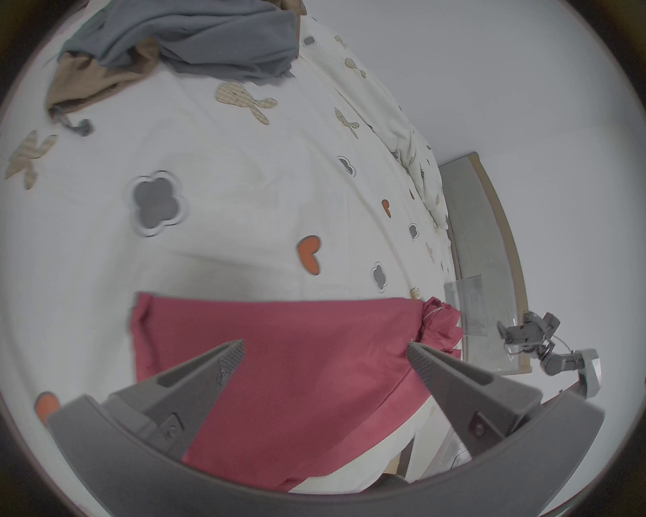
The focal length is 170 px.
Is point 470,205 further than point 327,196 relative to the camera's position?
Yes

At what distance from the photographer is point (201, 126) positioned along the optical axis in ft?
0.39

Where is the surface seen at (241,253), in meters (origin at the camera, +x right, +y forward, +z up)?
(-0.065, 0.134, 0.004)

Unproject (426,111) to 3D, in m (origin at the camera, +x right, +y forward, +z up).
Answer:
(0.614, 0.741, 0.871)

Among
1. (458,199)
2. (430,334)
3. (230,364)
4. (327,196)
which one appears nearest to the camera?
(230,364)

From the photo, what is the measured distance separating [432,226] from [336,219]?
63.0 cm

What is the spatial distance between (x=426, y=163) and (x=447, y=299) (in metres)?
0.70

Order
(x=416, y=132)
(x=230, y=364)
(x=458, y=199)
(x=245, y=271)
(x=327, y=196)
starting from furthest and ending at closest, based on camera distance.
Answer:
(x=458, y=199) → (x=416, y=132) → (x=327, y=196) → (x=245, y=271) → (x=230, y=364)

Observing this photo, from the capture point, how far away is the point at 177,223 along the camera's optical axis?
4.02 inches

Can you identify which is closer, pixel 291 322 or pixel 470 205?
pixel 291 322

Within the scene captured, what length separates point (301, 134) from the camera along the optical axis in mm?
214

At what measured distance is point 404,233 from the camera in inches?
15.27

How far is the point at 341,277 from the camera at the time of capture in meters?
0.21

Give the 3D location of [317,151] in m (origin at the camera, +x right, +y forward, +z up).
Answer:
(-0.007, 0.229, 0.157)

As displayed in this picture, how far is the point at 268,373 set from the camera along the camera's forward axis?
0.11 meters

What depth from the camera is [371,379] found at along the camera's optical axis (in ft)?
0.60

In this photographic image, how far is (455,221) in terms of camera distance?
100.6cm

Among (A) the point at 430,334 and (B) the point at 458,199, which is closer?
(A) the point at 430,334

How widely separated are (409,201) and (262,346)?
1.746ft

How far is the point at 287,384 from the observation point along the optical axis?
11.9 centimetres

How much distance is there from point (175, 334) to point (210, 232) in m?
0.08

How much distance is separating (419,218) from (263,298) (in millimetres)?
562

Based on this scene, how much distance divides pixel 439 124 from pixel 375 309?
129.4 cm
